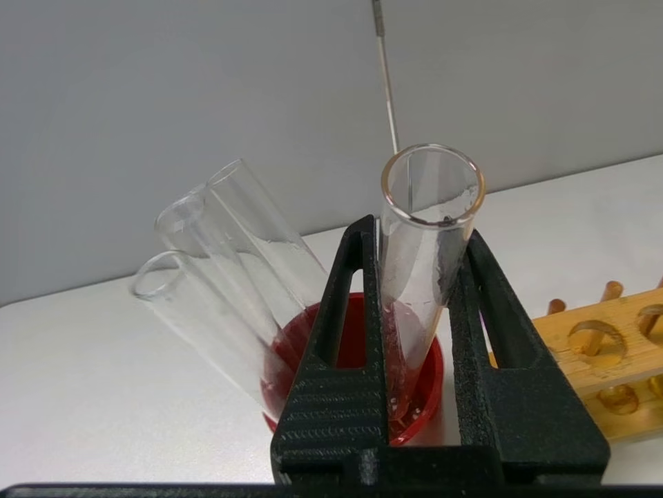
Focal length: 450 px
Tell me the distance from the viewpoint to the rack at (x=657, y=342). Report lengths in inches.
6.8 in.

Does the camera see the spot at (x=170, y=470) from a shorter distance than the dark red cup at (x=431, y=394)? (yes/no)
No.

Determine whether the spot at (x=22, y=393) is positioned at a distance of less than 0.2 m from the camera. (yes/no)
No.

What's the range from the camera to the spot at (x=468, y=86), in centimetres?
30.5 cm.

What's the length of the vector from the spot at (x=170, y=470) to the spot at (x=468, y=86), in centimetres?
31.6 cm.

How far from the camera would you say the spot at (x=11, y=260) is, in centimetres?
39.3 cm.

